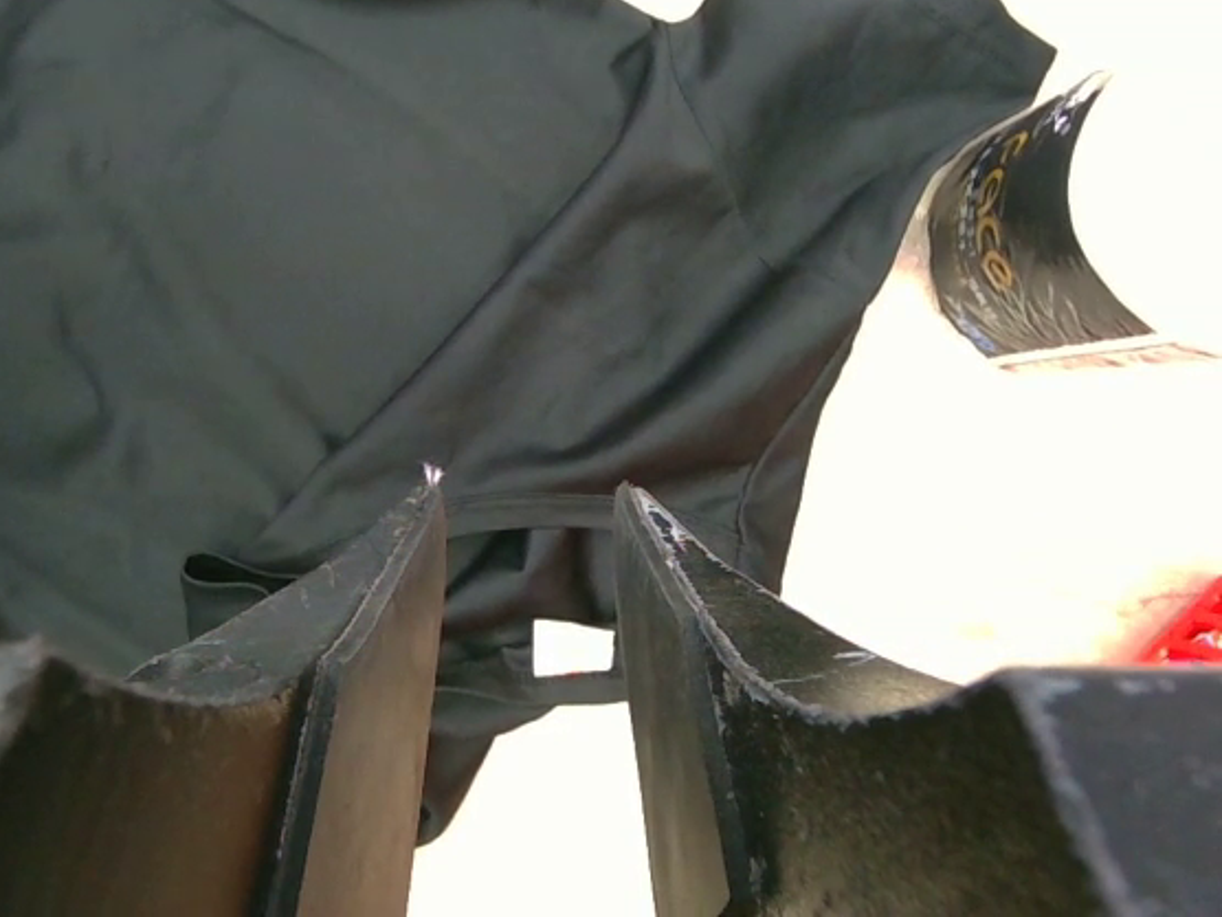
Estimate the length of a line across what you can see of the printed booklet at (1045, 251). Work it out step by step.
Actual span ≈ 9.2 cm
Edge pixels: (996, 126), (1090, 365)
Apparent span = √((1090 - 996)² + (365 - 126)²) = 257 px
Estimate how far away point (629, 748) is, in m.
0.35
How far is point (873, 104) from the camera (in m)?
0.34
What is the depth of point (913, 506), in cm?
34.8
